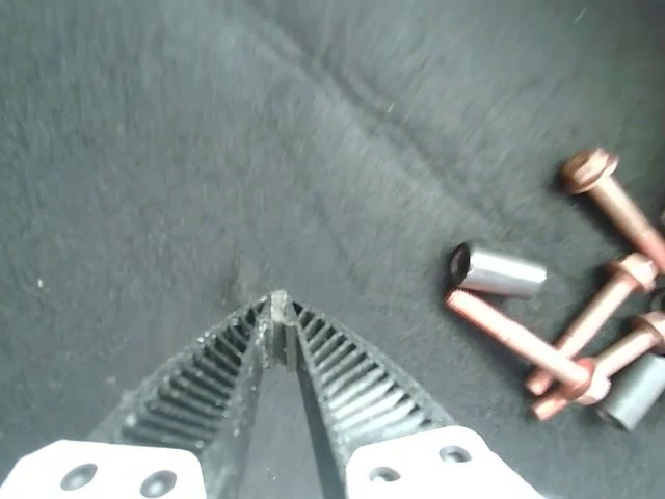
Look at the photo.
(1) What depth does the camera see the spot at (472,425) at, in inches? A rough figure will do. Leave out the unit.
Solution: 8
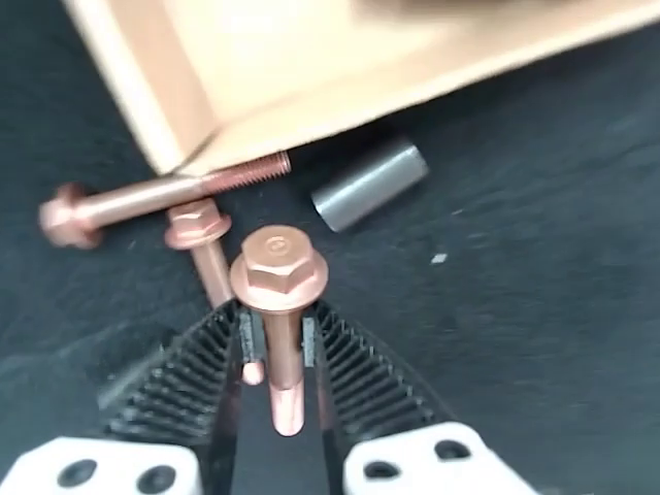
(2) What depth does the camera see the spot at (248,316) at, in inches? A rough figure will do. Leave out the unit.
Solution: 5
